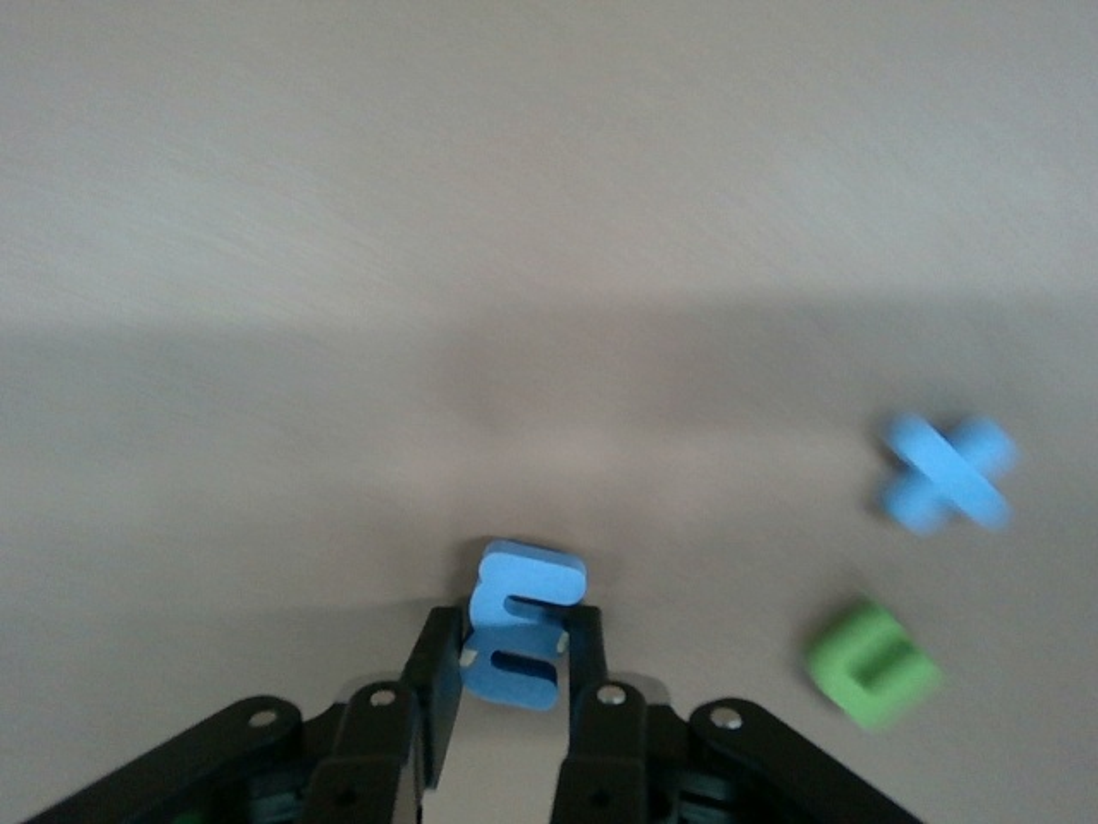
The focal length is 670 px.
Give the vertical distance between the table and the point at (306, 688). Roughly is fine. 0.00 m
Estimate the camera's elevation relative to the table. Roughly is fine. 0.15 m
